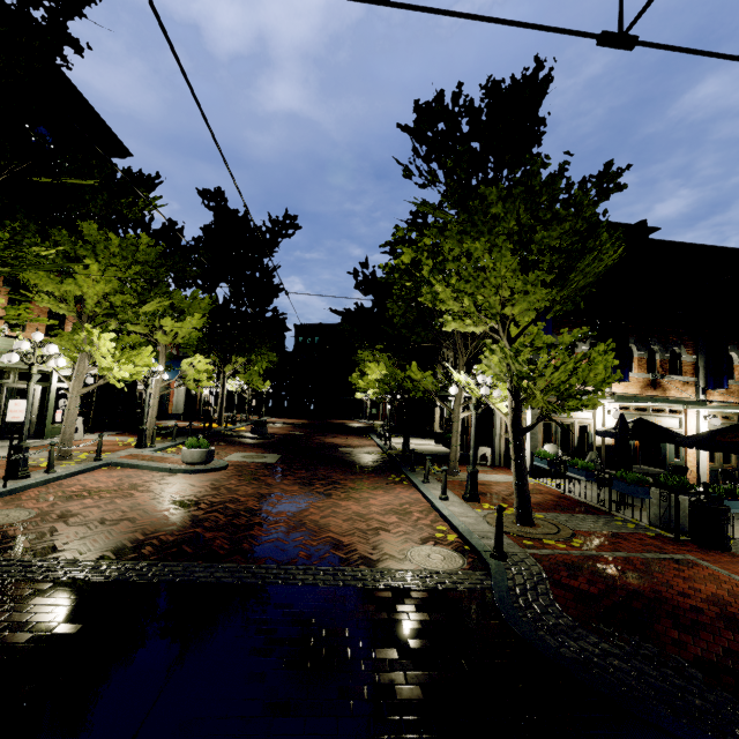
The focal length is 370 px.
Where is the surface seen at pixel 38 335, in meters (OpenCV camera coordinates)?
(-8.44, -0.87, 9.43)

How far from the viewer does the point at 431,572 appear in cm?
587

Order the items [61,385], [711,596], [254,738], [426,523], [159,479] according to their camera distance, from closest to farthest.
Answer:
[254,738] → [711,596] → [426,523] → [159,479] → [61,385]

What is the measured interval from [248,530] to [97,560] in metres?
2.39

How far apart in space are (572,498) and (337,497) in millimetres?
7168

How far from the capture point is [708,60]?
78188 mm

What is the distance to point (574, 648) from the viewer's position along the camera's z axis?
4.14 metres

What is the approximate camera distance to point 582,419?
14.6m

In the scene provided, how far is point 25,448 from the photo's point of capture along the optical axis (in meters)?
9.23

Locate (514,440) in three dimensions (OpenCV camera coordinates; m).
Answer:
(3.23, 1.58, 8.24)

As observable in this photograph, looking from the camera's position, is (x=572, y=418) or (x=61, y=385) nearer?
(x=572, y=418)

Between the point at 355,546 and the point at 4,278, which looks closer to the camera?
the point at 355,546

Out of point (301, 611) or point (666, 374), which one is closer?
point (301, 611)

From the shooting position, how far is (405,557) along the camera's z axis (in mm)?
6391

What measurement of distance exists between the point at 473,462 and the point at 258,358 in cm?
2102

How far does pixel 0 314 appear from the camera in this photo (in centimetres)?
1273

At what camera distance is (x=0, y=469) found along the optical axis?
400 inches

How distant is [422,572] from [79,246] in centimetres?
1304

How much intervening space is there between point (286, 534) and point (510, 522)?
4.91 meters

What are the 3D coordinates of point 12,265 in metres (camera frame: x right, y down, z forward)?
(-7.59, -2.22, 7.85)

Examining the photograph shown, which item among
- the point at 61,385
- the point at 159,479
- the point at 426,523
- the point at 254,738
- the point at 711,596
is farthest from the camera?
the point at 61,385

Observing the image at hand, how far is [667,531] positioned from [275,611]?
28.2 ft

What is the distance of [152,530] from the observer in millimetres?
6832
